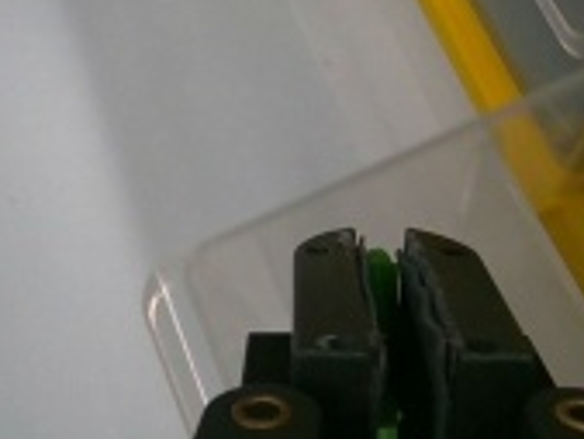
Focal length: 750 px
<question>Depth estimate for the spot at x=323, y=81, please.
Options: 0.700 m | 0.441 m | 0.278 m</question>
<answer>0.278 m</answer>
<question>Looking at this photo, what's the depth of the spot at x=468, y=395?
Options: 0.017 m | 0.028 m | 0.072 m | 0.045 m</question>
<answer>0.072 m</answer>
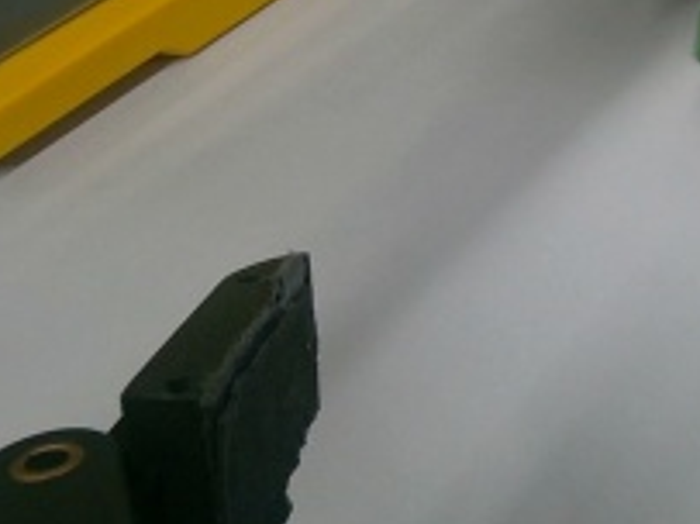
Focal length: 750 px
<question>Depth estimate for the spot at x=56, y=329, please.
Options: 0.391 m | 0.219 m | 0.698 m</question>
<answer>0.219 m</answer>
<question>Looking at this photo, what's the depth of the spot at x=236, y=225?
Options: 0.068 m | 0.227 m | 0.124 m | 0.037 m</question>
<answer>0.227 m</answer>
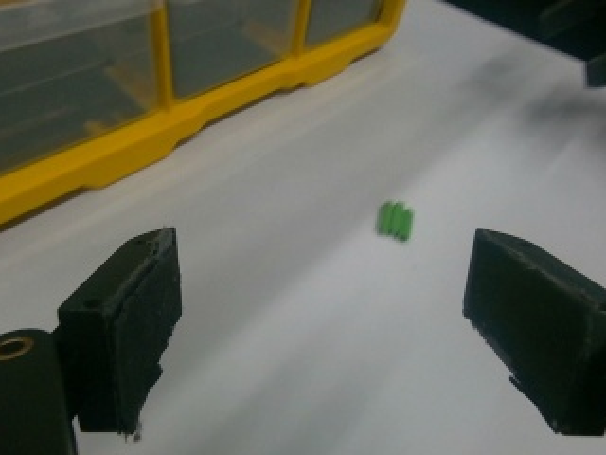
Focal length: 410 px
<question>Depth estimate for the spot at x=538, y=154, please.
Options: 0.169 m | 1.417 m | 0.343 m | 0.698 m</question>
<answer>0.343 m</answer>
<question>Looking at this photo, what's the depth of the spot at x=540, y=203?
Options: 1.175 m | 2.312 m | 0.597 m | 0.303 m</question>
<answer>0.303 m</answer>
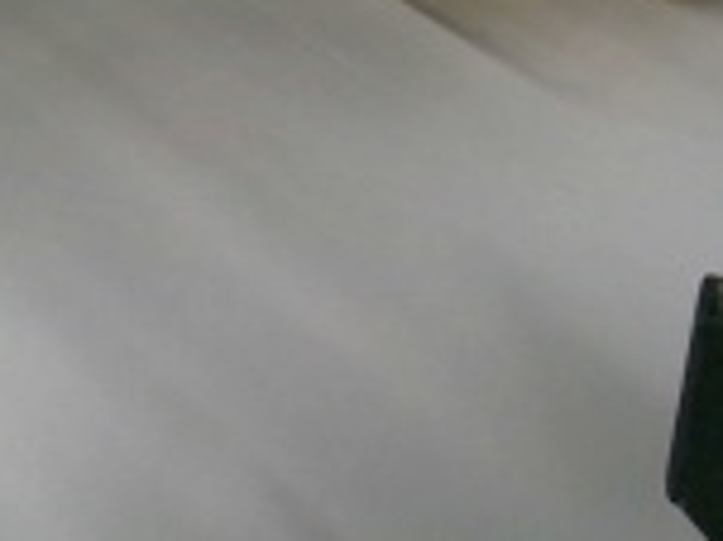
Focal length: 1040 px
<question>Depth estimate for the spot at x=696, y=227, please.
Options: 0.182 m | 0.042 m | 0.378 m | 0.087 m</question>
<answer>0.182 m</answer>
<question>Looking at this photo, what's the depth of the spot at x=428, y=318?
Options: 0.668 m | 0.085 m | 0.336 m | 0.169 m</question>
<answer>0.169 m</answer>
